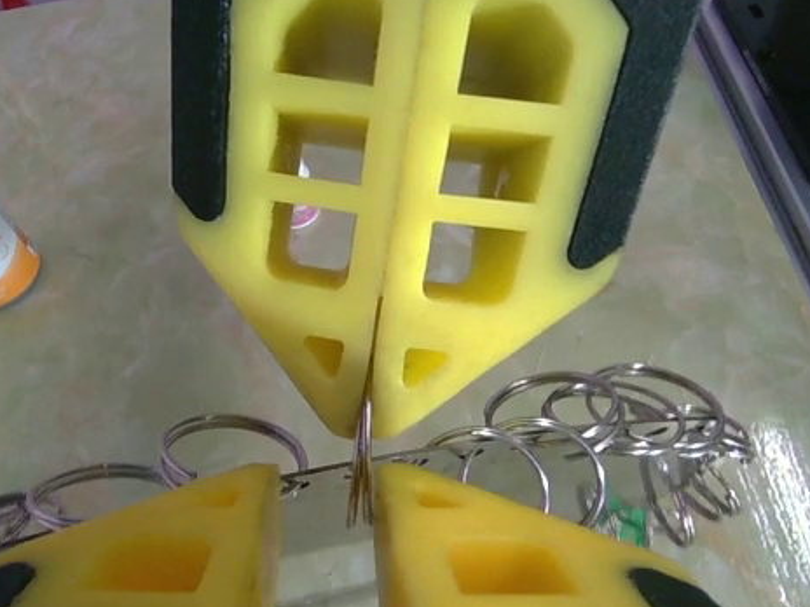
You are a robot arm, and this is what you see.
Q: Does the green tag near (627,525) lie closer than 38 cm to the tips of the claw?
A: yes
